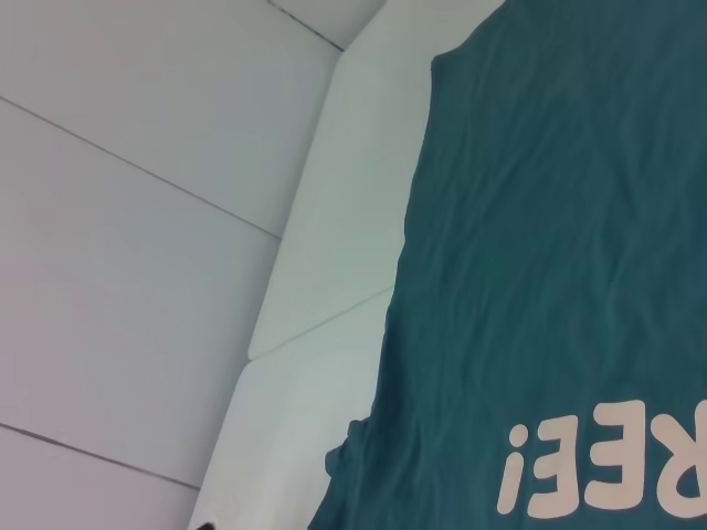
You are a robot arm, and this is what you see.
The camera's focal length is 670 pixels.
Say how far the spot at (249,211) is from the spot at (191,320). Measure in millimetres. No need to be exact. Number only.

194

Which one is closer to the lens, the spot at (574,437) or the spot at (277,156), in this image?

spot at (574,437)

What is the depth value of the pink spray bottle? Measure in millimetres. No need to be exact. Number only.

can't see any pink spray bottle

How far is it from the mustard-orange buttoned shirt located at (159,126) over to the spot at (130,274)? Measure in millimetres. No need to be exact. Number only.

not visible

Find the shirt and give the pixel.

(552,220)

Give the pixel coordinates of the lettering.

(634,455)

